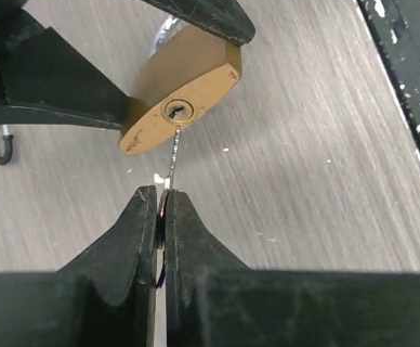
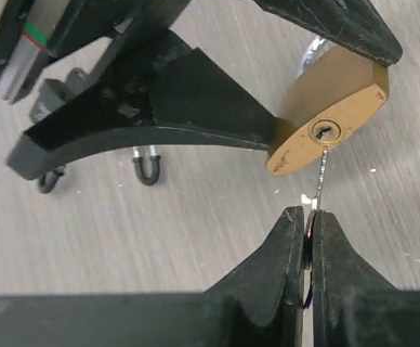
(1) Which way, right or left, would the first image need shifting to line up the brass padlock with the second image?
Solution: right
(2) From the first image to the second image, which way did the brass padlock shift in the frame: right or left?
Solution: right
